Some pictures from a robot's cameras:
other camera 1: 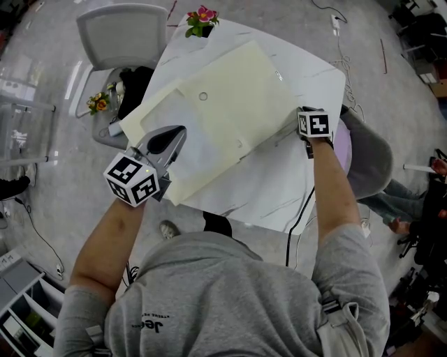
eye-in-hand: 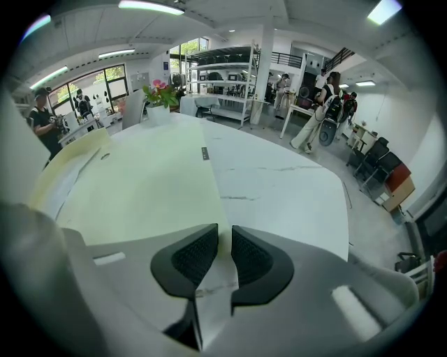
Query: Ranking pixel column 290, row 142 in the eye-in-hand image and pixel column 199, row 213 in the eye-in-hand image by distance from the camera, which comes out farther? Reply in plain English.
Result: It would be pixel column 290, row 142 in the eye-in-hand image.
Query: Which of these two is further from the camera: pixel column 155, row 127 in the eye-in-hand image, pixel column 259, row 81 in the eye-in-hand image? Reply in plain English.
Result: It would be pixel column 259, row 81 in the eye-in-hand image.
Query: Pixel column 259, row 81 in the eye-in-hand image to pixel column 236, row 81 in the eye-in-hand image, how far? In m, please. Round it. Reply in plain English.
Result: Roughly 0.6 metres in a straight line.
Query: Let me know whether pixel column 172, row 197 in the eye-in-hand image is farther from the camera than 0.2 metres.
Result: No
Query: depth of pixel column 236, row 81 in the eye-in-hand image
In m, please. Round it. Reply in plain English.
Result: The depth is 1.9 metres.
